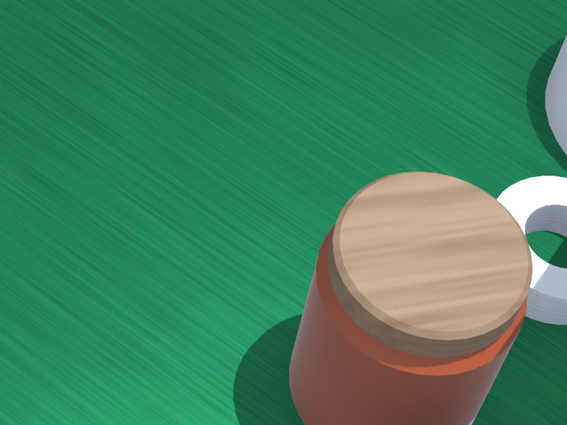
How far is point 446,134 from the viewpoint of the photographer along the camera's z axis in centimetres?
63.8

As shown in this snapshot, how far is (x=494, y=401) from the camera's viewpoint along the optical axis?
1.841 ft

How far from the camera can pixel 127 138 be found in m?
0.614

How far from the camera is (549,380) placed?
0.570 m

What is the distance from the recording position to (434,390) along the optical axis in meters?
0.483

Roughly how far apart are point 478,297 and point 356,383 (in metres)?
0.054

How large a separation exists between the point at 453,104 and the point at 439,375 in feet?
0.671

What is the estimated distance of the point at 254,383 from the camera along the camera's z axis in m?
0.552

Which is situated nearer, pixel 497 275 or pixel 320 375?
pixel 497 275

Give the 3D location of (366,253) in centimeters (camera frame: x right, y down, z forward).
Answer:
(2.7, 1.3, 47.5)

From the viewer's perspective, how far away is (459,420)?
0.512 metres

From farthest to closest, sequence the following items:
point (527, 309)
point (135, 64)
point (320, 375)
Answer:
point (135, 64) > point (527, 309) > point (320, 375)

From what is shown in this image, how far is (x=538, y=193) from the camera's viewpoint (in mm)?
601

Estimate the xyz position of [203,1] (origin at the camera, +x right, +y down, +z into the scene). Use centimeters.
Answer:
(-3.7, -9.8, 66.7)

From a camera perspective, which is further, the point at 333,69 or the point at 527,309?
the point at 333,69

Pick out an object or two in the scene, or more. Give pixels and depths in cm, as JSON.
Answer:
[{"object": "jar", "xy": [410, 305], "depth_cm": 46.5}]

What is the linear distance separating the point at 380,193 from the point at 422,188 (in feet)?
0.049

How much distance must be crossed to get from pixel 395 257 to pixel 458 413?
68mm
